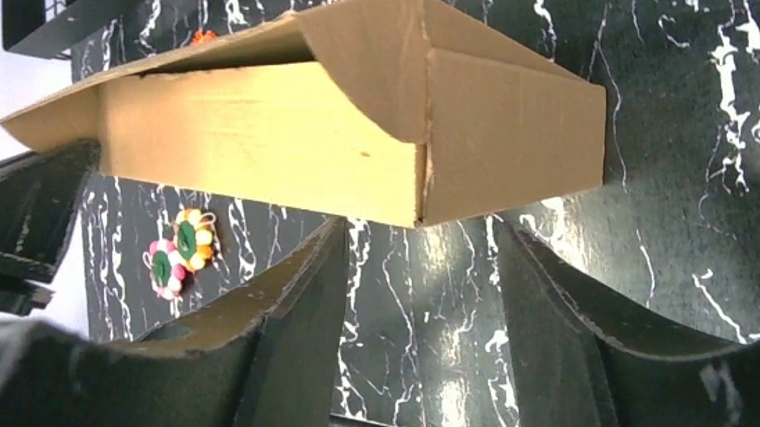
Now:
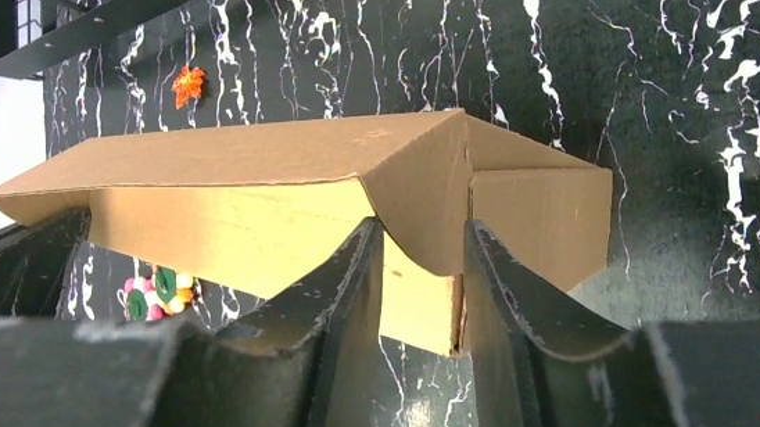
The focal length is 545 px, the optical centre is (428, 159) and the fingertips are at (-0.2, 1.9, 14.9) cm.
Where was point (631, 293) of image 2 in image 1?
[628, 204]
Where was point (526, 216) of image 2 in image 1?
[498, 107]
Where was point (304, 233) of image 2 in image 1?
[283, 130]
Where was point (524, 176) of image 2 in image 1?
[494, 65]
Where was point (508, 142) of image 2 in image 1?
[478, 32]
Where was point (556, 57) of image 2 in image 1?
out of view
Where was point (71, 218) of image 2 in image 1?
[81, 147]
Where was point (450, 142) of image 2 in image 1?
[401, 8]
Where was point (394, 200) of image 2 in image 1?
[336, 47]
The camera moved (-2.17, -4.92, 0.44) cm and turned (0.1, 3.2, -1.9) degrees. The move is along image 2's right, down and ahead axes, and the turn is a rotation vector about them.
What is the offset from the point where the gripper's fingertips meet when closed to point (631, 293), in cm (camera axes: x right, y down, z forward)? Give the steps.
In image 1: (628, 204)
Lens distortion: small
Without the rotation = (628, 204) rotated by (-0.1, -3.2, 1.9) degrees = (593, 210)
Shift in y = 210 - 293 = -83 px
Pixels from centre = 210 - 159 = 51 px
Depth = (focal length × move down - pixels from centre × move ahead) / shift = (545 × (-4.92) - 51 × 0.44) / (-83) = (-2681.4 - 22.44) / (-83) = -2703.84 / (-83) = 32.6 cm
Right of the camera = (x - centre x) × depth / focal length = (631 - 428) × 32.6 / 545 = 12.1 cm
Down from the camera = (y - centre y) × depth / focal length = (293 - 159) × 32.6 / 545 = 8.0 cm
Offset = (right, down, depth) - fingertips = (12.1, 8.0, 32.6) - (-0.2, 1.9, 14.9) = (12.3, 6.1, 17.7) cm
Between the fingers? no
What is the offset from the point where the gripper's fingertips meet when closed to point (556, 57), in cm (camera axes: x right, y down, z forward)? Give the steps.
In image 1: out of view, so can't triangulate
Depth by eye ≈ 35.1 cm
Right of the camera = (x - centre x) × depth / focal length = (556 - 428) × 35.1 / 545 = 8.2 cm
Down from the camera = (y - centre y) × depth / focal length = (57 - 159) × 35.1 / 545 = -6.6 cm
Offset = (right, down, depth) - fingertips = (8.2, -6.6, 35.1) - (-0.2, 1.9, 14.9) = (8.4, -8.5, 20.2) cm
Between the fingers? no
